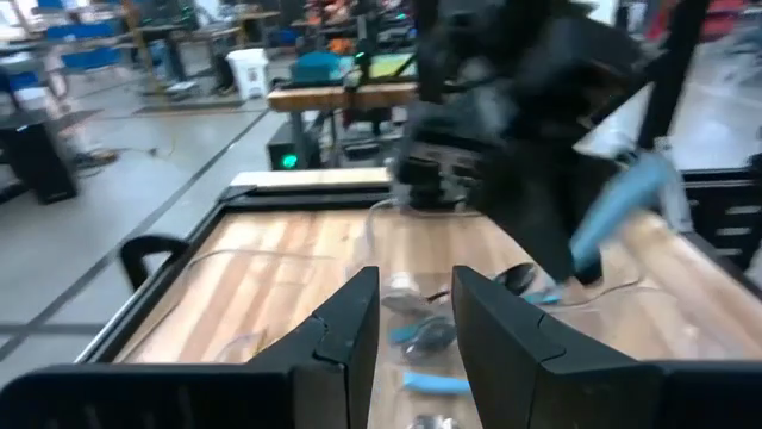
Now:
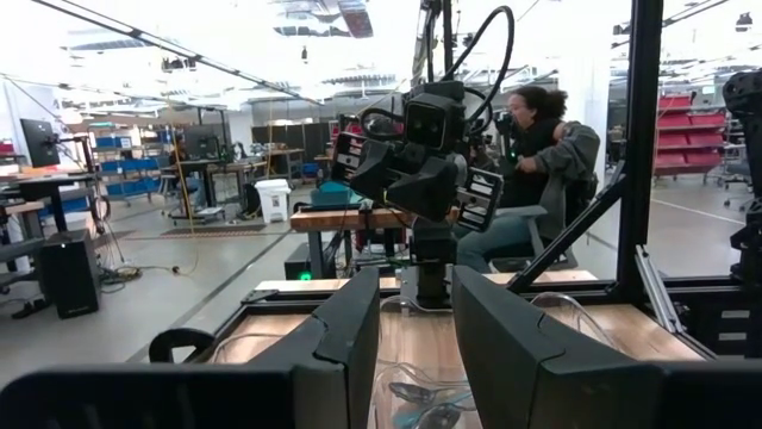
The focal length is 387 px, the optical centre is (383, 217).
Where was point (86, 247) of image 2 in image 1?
[47, 130]
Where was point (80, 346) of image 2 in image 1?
[68, 231]
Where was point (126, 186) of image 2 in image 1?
[82, 57]
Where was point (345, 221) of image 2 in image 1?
[329, 99]
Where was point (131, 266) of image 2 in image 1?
[105, 148]
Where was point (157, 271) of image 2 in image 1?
[134, 153]
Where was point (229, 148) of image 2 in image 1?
[193, 11]
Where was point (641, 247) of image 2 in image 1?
[662, 139]
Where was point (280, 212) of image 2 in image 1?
[258, 87]
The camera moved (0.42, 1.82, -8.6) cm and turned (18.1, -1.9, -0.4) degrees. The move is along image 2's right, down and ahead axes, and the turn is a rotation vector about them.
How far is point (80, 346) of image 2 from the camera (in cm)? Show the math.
Same point in image 1: (68, 231)
Lens distortion: small
Corrected for the turn = (68, 231) rotated by (-18.1, 1.9, 0.4) degrees = (70, 355)
Disparity in x = 70 − 80 = -10 px
Pixels from centre = 70 − 383 = -313 px
Depth = (focal length × move right − pixels from centre × move ahead) / disparity = (387 × 0.42 − (-313) × (-8.6)) / (-10) = (162.54 − 2691.8) / (-10) = -2529.26 / (-10) = 252.9 cm
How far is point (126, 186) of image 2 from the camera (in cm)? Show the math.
Same point in image 1: (82, 57)
Lens distortion: small
Corrected for the turn = (82, 57) rotated by (-18.1, 1.9, 0.4) degrees = (123, 188)
Disparity in x = 123 − 126 = -3 px, too small to triangulate
Depth by eye ≈ 545.5 cm
